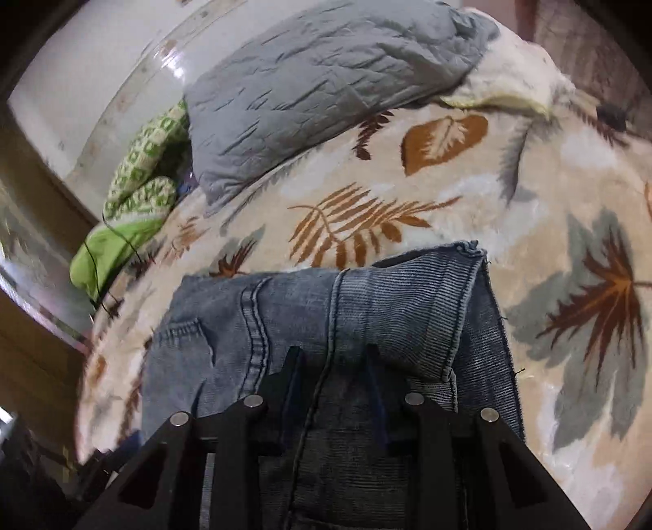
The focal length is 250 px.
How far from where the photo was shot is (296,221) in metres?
0.27

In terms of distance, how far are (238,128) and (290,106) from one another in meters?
0.10

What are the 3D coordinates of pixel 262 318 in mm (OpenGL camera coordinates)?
(-34, -15, -119)

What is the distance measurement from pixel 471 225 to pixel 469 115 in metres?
0.24

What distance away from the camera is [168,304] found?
12.01 inches

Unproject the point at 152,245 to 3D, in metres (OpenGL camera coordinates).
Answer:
(-0.453, 0.108, -0.513)

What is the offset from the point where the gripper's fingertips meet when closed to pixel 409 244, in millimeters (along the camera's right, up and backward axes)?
(48, 64, -20)

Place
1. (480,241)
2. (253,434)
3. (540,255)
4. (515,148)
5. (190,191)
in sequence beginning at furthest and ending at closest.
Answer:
(190,191) → (515,148) → (480,241) → (540,255) → (253,434)

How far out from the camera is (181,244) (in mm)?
413

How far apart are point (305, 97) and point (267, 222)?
0.21 metres

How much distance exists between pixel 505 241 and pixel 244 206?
0.36 m

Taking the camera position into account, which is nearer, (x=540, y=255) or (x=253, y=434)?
(x=253, y=434)

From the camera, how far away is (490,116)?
0.743 ft

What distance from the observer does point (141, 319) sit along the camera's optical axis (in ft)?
1.06

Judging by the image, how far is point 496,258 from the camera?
0.433 ft

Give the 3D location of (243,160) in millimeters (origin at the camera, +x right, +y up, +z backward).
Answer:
(-151, 222, -377)

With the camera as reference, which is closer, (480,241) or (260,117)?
(480,241)

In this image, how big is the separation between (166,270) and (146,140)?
15.33 inches

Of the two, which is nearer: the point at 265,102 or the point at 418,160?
the point at 418,160

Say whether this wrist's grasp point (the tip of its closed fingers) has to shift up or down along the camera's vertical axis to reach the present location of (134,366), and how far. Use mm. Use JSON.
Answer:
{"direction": "down", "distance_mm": 74}

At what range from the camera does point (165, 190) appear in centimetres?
50.7

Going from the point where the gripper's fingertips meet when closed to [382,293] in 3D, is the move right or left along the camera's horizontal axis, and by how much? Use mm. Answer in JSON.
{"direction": "right", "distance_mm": 19}

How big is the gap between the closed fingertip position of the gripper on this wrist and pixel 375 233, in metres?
0.09

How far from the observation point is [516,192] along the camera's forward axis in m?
0.14

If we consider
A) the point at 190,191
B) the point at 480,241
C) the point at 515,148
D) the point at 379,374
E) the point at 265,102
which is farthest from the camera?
the point at 190,191

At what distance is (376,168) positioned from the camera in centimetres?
26.0

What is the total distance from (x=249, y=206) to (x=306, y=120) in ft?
0.54
